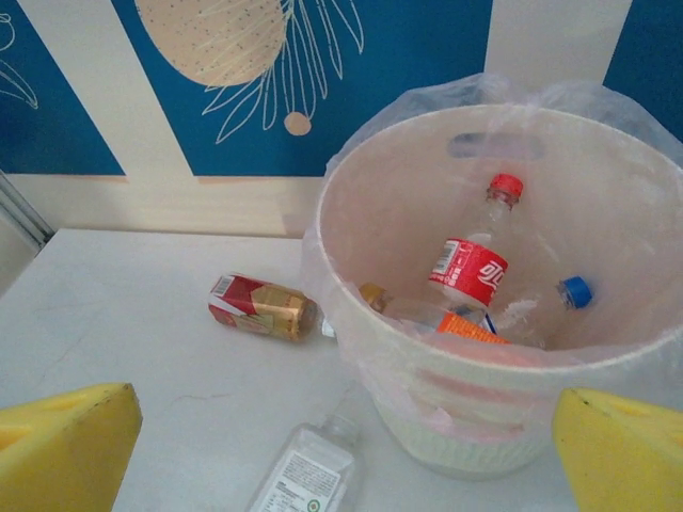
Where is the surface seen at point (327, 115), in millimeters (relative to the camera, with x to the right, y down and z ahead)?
(-16, -179, 536)

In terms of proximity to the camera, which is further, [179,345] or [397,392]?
[179,345]

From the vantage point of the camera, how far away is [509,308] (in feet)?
1.355

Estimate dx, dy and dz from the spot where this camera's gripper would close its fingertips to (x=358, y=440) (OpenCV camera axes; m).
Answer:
(0.020, 0.180, 0.392)

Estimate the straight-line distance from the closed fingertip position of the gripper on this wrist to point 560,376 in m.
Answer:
0.161

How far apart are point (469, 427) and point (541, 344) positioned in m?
0.205

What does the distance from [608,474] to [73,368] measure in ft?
2.272

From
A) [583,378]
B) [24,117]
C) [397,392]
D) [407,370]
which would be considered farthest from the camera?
[24,117]

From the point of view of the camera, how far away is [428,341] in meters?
0.230

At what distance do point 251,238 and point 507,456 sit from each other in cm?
51.9

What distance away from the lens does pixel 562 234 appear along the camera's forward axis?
0.411 meters

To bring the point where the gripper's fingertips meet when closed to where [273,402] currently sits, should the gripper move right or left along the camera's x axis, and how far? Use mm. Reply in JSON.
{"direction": "left", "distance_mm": 85}

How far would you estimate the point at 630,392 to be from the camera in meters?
0.217

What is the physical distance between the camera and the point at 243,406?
0.531m

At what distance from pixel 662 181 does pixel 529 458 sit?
0.276m

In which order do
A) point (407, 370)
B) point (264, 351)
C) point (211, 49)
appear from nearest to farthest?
point (407, 370) < point (211, 49) < point (264, 351)

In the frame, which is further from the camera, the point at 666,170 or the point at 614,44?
the point at 614,44

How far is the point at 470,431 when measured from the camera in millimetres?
271

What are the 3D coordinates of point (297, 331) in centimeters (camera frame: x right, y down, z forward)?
(-5.5, 9.8, 54.6)

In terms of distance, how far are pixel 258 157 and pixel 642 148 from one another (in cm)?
45.8

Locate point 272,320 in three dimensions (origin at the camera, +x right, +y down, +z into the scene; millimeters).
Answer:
(-88, 85, 551)

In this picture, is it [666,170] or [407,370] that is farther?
[666,170]

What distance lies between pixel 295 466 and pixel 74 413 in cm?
40.0

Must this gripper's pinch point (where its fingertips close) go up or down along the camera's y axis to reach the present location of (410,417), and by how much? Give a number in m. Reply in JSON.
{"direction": "down", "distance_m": 0.077}

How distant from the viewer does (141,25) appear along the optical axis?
486 millimetres

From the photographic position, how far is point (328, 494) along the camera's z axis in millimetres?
407

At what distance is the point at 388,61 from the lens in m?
0.468
